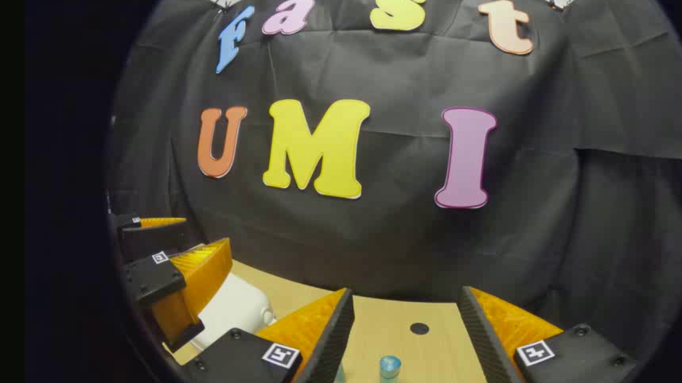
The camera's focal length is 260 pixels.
the teal bottle at 389,374 depth	0.31 metres
point 462,162 distance from viewpoint	0.64 metres
closer one (point 210,115, point 371,140)	point 371,140
point 343,9 vs point 617,199 nearer	point 617,199
sensor-to-point 477,269 distance	0.70 metres
point 477,269 / the teal bottle at 389,374 distance	0.53 metres
point 442,125 camera range	0.65 metres
